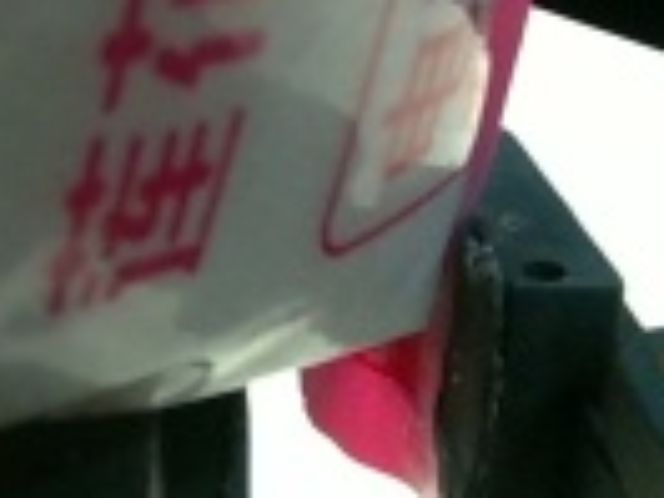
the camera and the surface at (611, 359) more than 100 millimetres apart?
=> No.
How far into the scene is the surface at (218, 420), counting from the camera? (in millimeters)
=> 79
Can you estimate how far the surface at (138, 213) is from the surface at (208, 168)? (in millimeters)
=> 5
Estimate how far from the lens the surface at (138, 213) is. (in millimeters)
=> 60
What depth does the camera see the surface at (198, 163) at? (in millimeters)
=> 60
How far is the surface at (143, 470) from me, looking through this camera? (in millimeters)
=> 64
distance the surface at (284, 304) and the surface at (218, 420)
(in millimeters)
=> 12
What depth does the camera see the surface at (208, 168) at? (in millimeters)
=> 61
